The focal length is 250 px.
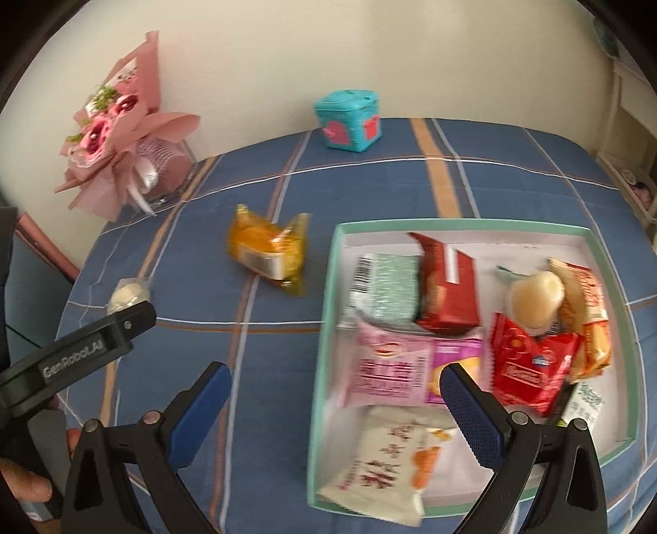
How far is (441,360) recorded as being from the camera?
0.452ft

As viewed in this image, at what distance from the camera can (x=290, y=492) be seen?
14.3cm

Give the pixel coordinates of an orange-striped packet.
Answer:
[587, 316]

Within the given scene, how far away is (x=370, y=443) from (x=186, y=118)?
446 millimetres

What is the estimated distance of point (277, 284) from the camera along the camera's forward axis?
24.2 cm

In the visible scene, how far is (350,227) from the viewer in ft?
0.73

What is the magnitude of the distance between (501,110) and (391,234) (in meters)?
0.40

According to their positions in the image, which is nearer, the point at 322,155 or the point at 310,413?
the point at 310,413

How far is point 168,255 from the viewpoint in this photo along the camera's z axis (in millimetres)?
313

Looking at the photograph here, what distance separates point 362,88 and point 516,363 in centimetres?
45.4

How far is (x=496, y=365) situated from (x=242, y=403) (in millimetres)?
197

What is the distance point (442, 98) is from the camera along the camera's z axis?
32.4 centimetres

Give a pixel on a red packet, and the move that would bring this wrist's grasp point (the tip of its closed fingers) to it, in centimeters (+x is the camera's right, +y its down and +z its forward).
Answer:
(448, 284), offset (7.9, -4.0, 3.4)

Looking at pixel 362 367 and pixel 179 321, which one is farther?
pixel 179 321

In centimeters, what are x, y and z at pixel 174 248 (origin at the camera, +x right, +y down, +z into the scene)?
(-23.4, -6.0, 31.6)

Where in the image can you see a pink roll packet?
(394,370)

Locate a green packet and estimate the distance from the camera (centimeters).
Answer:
(386, 288), 18.3 centimeters

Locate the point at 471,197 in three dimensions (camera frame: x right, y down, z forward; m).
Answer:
(0.159, -0.106, 0.246)

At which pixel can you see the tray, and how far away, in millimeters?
(325, 329), 176 millimeters

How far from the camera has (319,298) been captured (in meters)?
0.22

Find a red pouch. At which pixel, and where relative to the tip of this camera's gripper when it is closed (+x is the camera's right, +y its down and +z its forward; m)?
(530,370), offset (0.120, 0.013, -0.015)

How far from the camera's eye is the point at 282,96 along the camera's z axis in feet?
1.17

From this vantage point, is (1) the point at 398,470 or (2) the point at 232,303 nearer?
(1) the point at 398,470
